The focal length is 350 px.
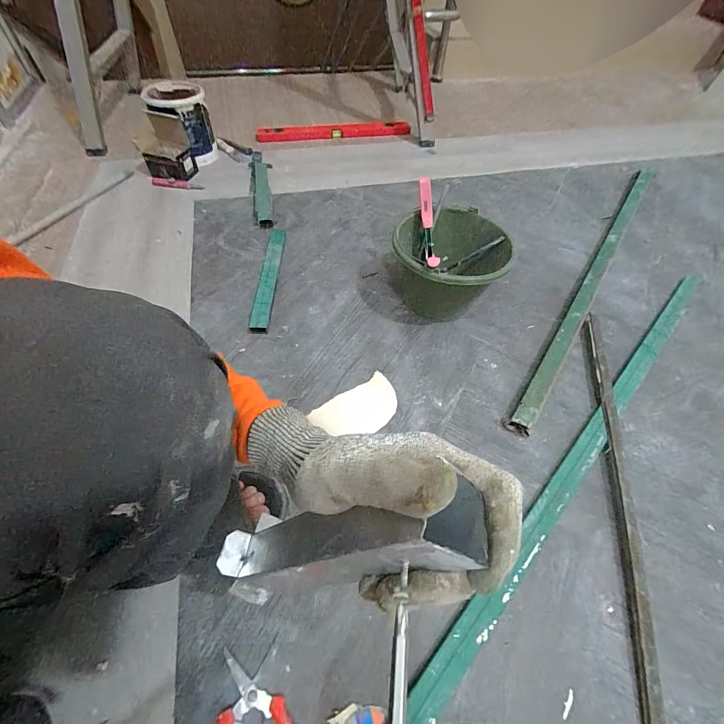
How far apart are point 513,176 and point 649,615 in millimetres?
1279

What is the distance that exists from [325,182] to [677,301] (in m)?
1.113

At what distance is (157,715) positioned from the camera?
0.427 meters

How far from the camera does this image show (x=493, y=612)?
0.479 metres

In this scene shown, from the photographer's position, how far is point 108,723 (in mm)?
419

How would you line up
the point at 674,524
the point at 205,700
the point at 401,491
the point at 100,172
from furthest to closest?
1. the point at 100,172
2. the point at 674,524
3. the point at 205,700
4. the point at 401,491

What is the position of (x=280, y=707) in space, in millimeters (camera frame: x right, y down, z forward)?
(-98, 419, 428)

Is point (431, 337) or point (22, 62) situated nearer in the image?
point (431, 337)

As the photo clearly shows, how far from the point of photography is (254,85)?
1.684 m

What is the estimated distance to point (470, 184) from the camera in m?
1.198

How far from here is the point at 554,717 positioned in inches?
17.27

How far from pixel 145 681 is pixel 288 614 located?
18.5 cm

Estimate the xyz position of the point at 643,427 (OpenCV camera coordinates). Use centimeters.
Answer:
(55.0, 12.7, 68.8)

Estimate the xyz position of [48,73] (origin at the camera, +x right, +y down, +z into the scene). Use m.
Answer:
(-1.545, -1.421, 1.738)

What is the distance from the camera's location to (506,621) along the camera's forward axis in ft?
1.609

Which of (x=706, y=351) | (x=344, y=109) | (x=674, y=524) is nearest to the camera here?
(x=674, y=524)

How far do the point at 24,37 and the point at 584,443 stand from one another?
2.807 m

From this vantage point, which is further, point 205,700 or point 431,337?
point 431,337

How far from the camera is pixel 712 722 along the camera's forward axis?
0.439 metres

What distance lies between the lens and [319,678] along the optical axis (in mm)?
449

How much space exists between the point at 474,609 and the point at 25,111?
7.918 feet

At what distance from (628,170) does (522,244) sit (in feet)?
2.159

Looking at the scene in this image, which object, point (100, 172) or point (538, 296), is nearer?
point (538, 296)
